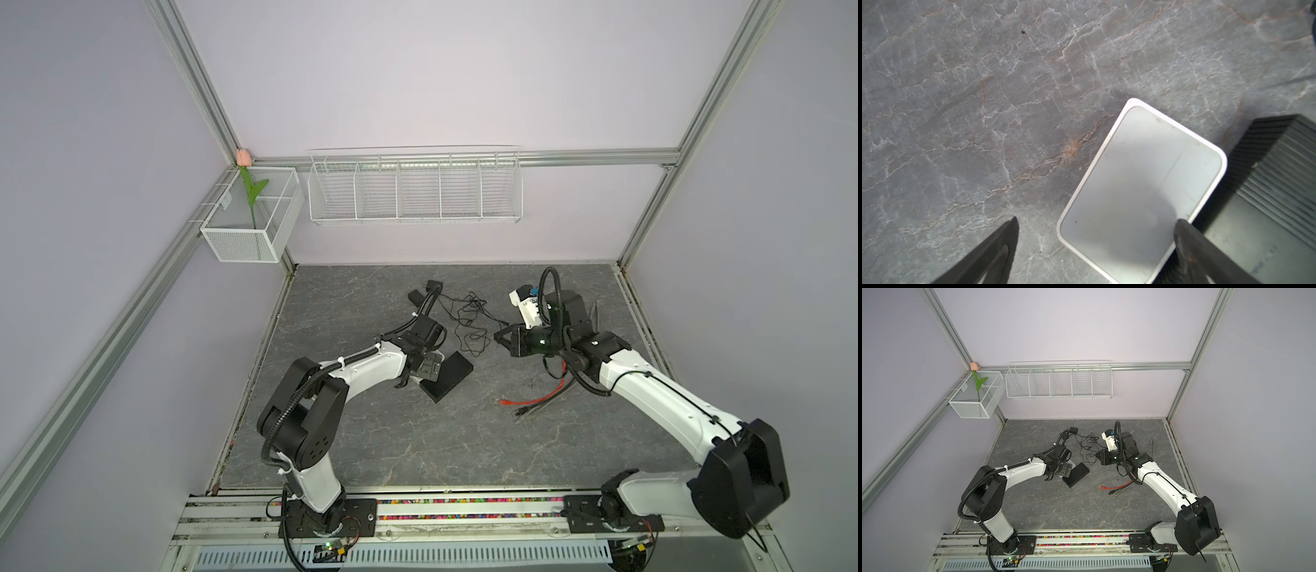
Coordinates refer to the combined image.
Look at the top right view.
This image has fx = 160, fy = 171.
Prompt: Give the distance from the end effector fingertips to the white box at (1139, 187).
Response: Close to 4.0 cm.

